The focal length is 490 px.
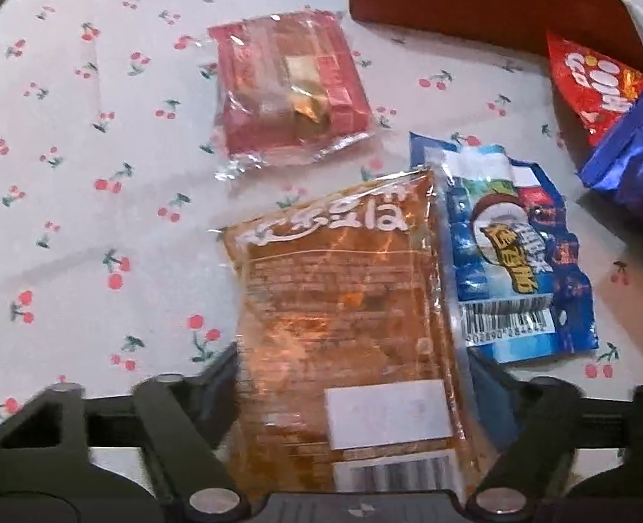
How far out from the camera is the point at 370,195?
156 mm

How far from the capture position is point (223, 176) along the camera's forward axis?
19.8 centimetres

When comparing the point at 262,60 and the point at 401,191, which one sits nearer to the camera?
the point at 401,191

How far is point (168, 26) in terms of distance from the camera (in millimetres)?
240

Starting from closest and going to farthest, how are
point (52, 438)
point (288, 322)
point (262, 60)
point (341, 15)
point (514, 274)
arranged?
point (52, 438), point (288, 322), point (514, 274), point (262, 60), point (341, 15)

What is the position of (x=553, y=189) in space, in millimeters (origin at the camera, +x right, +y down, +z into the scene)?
(95, -30, 183)

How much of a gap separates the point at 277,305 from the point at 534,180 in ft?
0.385

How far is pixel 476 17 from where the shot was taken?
223 mm

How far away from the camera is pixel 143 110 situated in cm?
21.3

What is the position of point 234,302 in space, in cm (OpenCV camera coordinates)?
(-3.2, 1.5, 17.6)

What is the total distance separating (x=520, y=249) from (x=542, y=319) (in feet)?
0.089

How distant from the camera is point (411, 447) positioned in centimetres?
12.4

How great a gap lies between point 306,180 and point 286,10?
117mm

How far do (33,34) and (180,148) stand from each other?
13.6 cm

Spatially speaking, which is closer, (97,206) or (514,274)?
(514,274)

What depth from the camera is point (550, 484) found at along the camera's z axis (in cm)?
6.0

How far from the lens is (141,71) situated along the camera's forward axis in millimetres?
224

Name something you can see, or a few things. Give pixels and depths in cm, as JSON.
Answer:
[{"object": "blue snack bag", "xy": [512, 262], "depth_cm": 16.6}, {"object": "cherry-print tablecloth", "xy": [102, 119], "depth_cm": 21.0}, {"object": "red wrapped pack", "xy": [288, 87], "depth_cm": 18.5}, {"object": "orange snack packet", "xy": [346, 308], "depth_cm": 13.8}]
